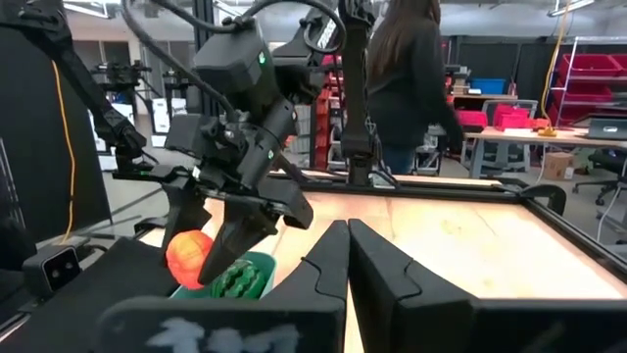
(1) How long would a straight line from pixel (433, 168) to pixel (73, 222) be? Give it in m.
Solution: 2.6 meters
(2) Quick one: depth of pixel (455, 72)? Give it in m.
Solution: 2.1 meters
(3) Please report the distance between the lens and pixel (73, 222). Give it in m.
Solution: 2.2 meters
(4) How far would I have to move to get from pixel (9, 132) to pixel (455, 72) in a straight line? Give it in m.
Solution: 2.8 meters
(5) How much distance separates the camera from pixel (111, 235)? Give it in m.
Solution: 2.2 meters
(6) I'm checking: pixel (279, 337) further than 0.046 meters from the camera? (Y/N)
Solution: N
